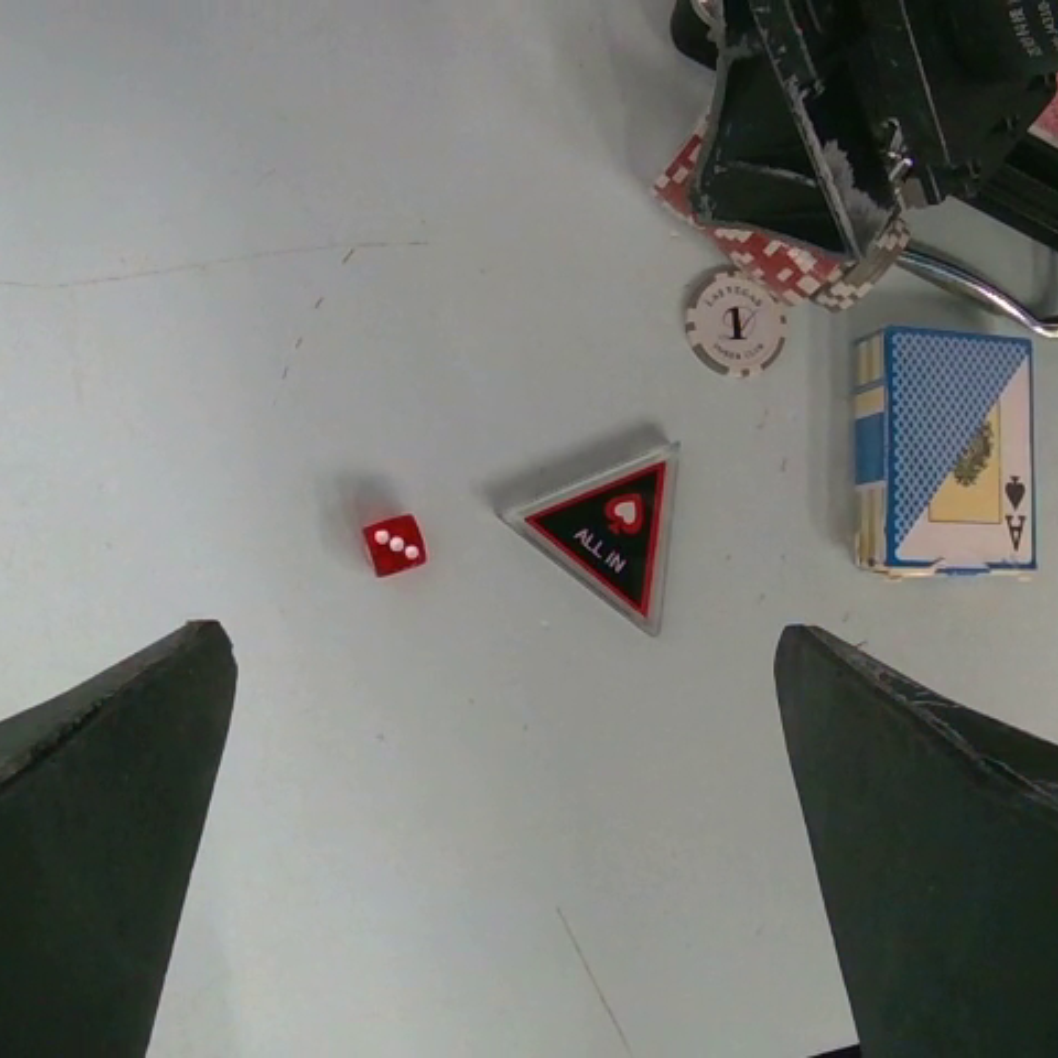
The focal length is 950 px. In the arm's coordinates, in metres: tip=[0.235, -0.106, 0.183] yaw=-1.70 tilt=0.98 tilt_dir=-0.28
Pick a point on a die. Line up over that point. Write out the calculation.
Die: at (397, 545)
Going straight down, the gripper lands at: (390, 623)
Error right in the picture ~ 0.001 m
Error up in the picture ~ 0.025 m
Picture right, in the arm's axes = (cos(yaw), sin(yaw)) = (cos(-1.70), sin(-1.70)) = (-0.129, -0.992)
Picture up, in the arm's axes = (-sin(yaw), cos(yaw)) = (0.992, -0.129)
Move = error right * picture right + error up * picture up = 0.001 * (-0.129, -0.992) + 0.025 * (0.992, -0.129) = (0.025, -0.004) m
New position = tip + move = (0.235, -0.106) + (0.025, -0.004) = (0.260, -0.110) m
Length of the move = sqrt(0.025**2 + (-0.004)**2) = 0.025 m
Lined up before the move (within 0.02 m)? 0.025 >= 0.02, so no
